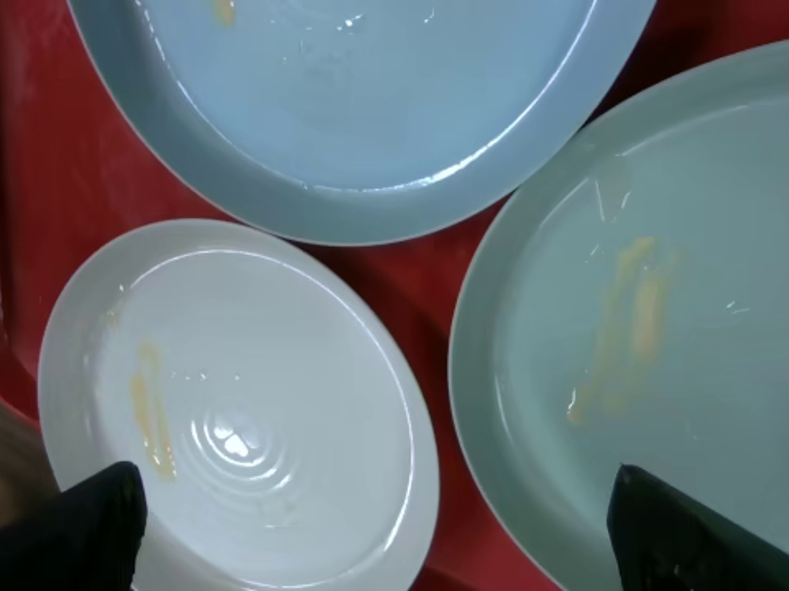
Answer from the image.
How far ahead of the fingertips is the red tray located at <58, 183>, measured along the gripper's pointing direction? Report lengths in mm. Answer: about 165 mm
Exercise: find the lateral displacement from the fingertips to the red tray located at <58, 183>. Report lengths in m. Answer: 0.145 m left
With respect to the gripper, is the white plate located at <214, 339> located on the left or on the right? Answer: left
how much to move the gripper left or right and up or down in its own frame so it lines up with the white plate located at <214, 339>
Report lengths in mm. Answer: 68 mm left and 39 mm down
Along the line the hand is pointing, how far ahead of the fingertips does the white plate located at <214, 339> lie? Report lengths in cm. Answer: about 12.3 cm
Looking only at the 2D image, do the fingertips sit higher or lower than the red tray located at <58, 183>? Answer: lower
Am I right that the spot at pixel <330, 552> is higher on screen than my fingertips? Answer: no
